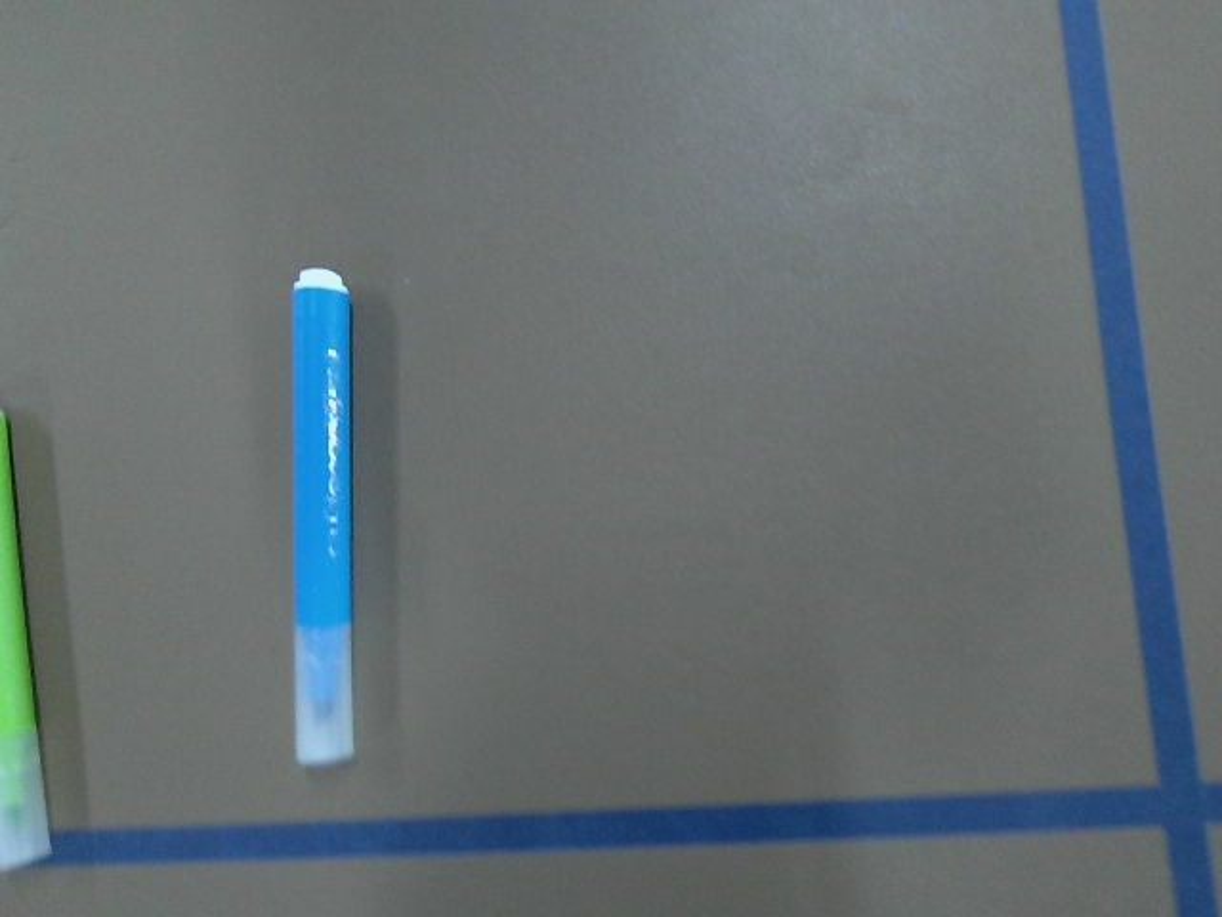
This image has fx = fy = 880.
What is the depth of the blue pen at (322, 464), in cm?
23.7
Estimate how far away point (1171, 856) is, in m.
0.216
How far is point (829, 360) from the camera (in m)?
0.235
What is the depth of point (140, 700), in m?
0.245
